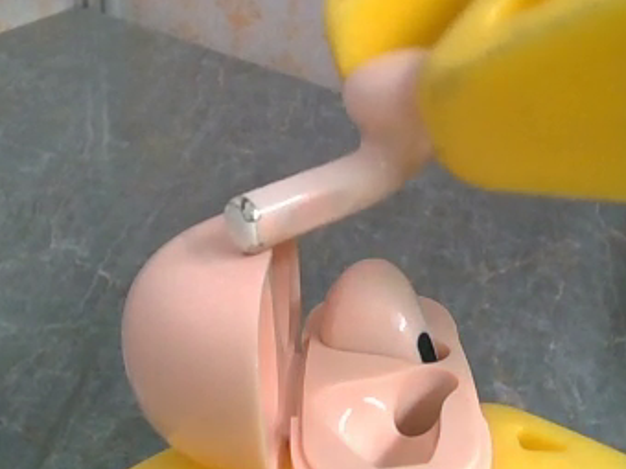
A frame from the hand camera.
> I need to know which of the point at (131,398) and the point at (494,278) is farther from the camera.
The point at (494,278)
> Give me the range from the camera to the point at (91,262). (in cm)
50.5 cm
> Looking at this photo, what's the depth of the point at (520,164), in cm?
7.1 cm
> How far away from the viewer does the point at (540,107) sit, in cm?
6.6 cm
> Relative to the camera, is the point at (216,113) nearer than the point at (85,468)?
No
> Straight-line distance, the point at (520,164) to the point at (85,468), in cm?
35.9 cm
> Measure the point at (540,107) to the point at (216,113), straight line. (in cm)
64.5 cm
